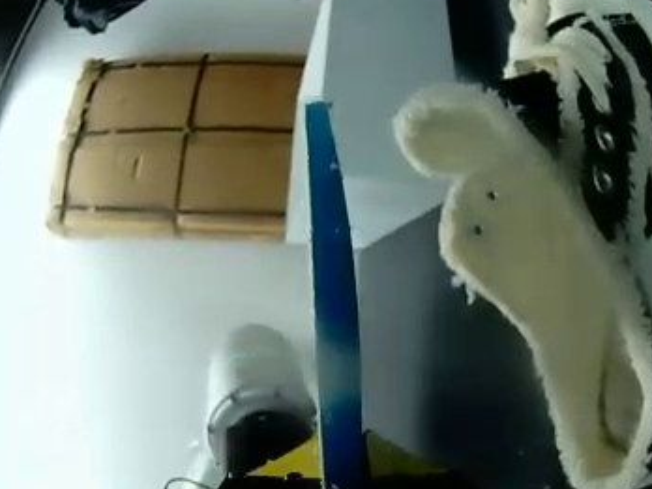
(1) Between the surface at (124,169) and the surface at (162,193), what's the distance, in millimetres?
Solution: 212 mm.
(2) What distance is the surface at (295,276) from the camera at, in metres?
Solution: 1.560 m.
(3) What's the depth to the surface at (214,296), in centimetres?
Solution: 150.6 cm.
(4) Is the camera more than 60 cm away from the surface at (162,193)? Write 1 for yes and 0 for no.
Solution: 1
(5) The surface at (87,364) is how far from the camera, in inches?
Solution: 53.8 in.
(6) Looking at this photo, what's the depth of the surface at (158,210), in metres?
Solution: 1.434 m.
